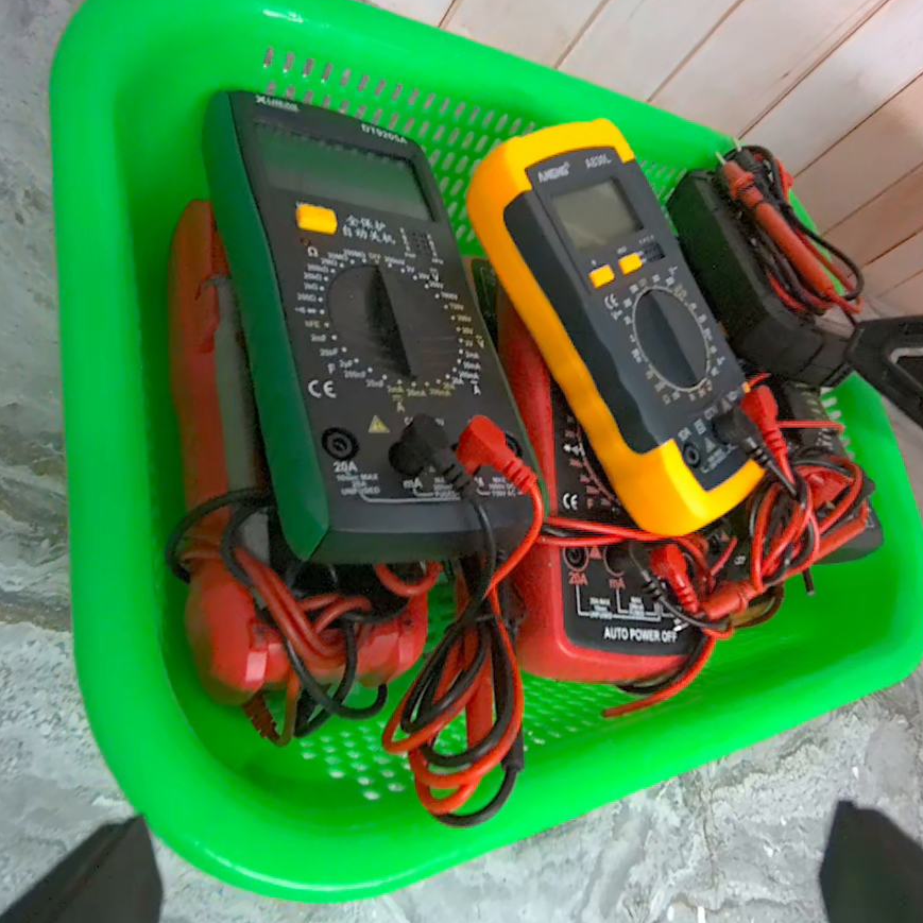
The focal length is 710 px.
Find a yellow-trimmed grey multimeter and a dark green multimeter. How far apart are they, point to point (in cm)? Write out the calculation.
Yellow-trimmed grey multimeter: pixel (560, 204), depth: about 24.1 cm
Dark green multimeter: pixel (370, 351), depth: about 21.4 cm
Gap in the image plane: about 7.7 cm
Depth gap = 24.1 - 21.4 = 2.7 cm
Total distance = sqrt(gap in the image plane^2 + depth gap^2) = sqrt(7.7^2 + 2.7^2) = 8.2 cm
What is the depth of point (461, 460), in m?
0.20
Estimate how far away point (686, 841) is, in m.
0.34
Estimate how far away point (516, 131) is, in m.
0.31
